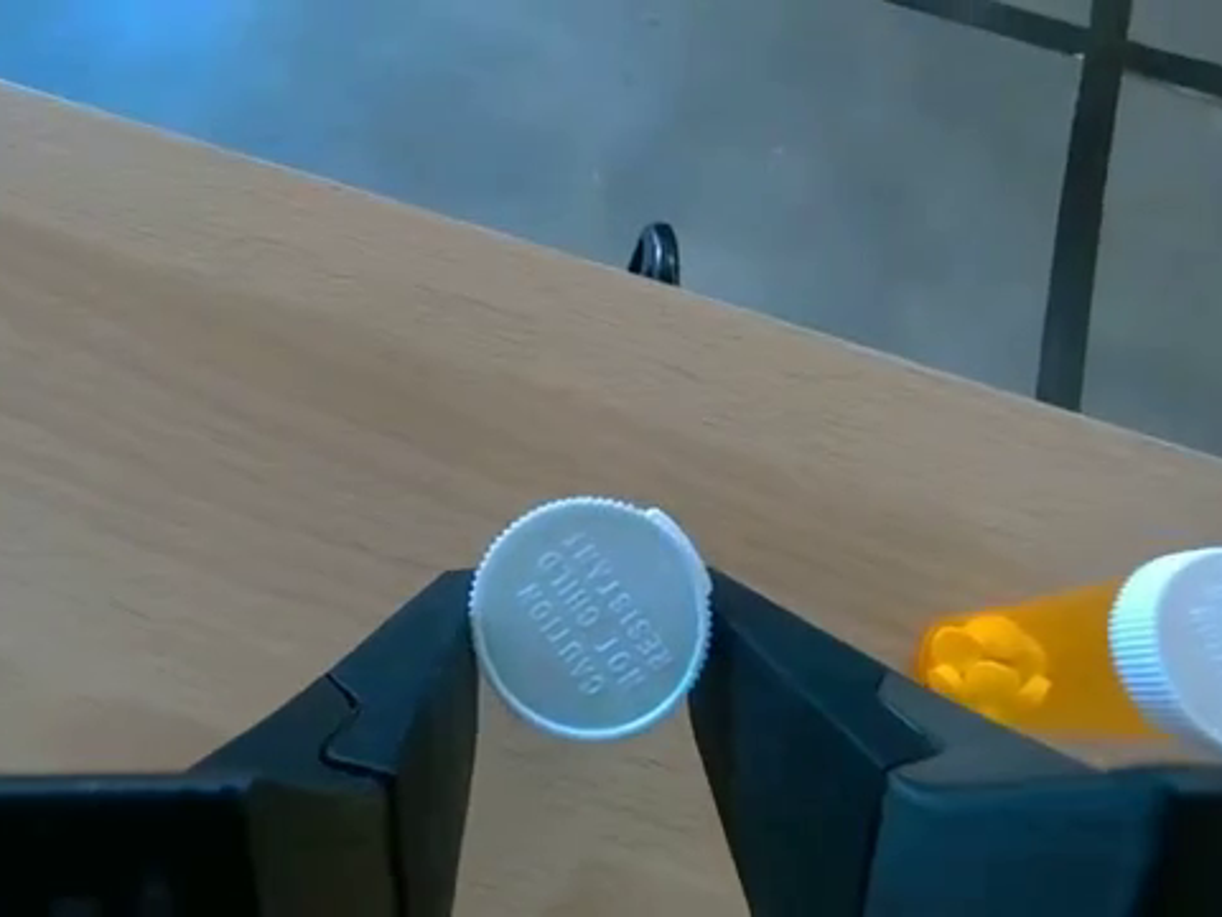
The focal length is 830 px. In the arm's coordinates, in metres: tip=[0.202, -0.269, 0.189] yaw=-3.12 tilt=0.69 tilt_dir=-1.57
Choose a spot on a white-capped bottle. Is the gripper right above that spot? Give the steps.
White-capped bottle: at (594, 620)
Spot straight below the gripper: (594, 600)
Error right in the picture ≈ -0.001 m
Error up in the picture ≈ -0.005 m
Picture right, in the arm's axes = (cos(yaw), sin(yaw)) = (cos(-3.12), sin(-3.12)) = (-1.000, -0.022)
Picture up, in the arm's axes = (-sin(yaw), cos(yaw)) = (0.022, -1.000)
Move = error right × picture right + error up × picture up = -0.001 × (-1.000, -0.022) + (-0.005) × (0.022, -1.000) = (0.001, 0.005) m
Target = tip + move = (0.202, -0.269) + (0.001, 0.005) = (0.203, -0.264) m
Length of the move = √(0.001² + 0.005²) = 0.005 m
Lined up (within 0.02 m)? 0.005 < 0.02, so yes
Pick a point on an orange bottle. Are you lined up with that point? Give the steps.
Orange bottle: at (1108, 655)
Spot straight below the gripper: (594, 600)
Error right in the picture ≈ 0.071 m
Error up in the picture ≈ -0.007 m
Picture right, in the arm's axes = (cos(yaw), sin(yaw)) = (cos(-3.12), sin(-3.12)) = (-1.000, -0.022)
Picture up, in the arm's axes = (-sin(yaw), cos(yaw)) = (0.022, -1.000)
Move = error right × picture right + error up × picture up = 0.071 × (-1.000, -0.022) + (-0.007) × (0.022, -1.000) = (-0.071, 0.005) m
Target = tip + move = (0.202, -0.269) + (-0.071, 0.005) = (0.131, -0.264) m
Length of the move = √((-0.071)² + 0.005²) = 0.071 m
Lined up (within 0.02 m)? 0.071 ≥ 0.02, so no
